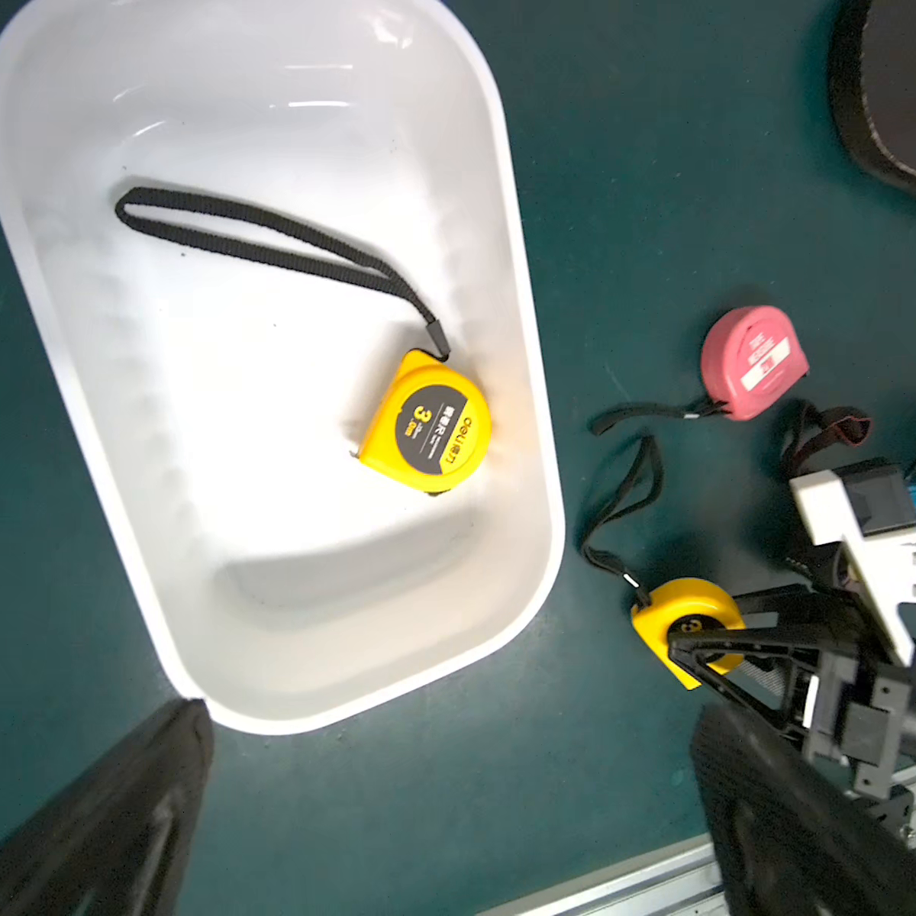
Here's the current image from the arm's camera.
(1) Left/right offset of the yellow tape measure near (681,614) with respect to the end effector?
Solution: It comes to 13.5 cm right.
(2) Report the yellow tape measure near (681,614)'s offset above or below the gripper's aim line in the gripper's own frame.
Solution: Shift 13.4 cm down.
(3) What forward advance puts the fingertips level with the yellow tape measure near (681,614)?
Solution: Approximately 16.6 cm.
